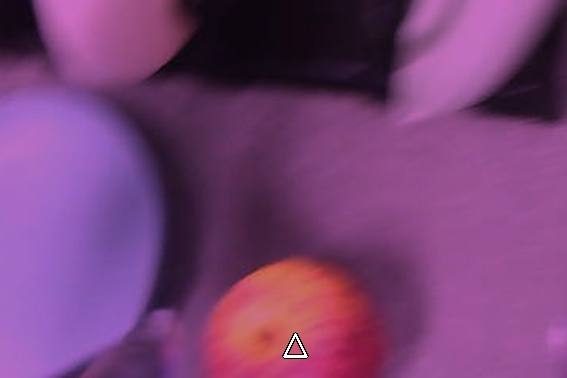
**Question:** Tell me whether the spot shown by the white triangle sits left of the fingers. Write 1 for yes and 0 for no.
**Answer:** 1

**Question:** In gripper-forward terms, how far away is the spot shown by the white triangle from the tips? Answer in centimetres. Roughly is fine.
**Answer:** 12

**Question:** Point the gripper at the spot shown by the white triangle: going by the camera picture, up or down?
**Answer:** down

